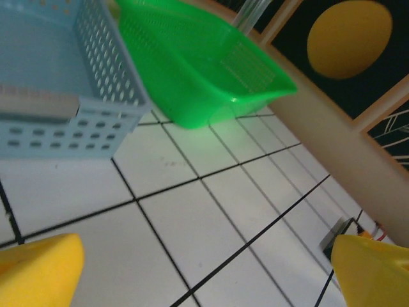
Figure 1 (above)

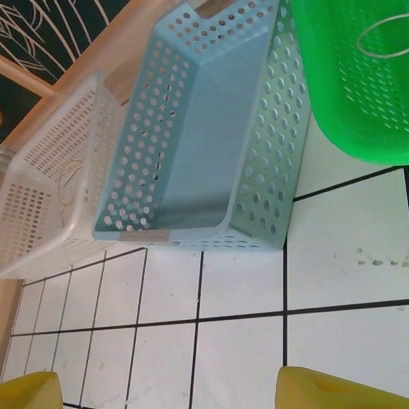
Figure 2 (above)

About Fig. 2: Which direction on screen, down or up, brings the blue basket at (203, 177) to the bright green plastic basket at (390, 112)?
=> up
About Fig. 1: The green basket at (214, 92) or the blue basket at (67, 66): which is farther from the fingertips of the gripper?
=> the blue basket
